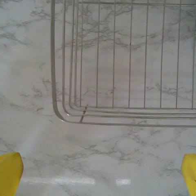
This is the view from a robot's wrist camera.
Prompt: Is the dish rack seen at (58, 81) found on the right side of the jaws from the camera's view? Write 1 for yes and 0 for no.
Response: 0

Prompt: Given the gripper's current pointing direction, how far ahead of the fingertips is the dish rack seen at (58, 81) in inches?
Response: about 9.4 inches

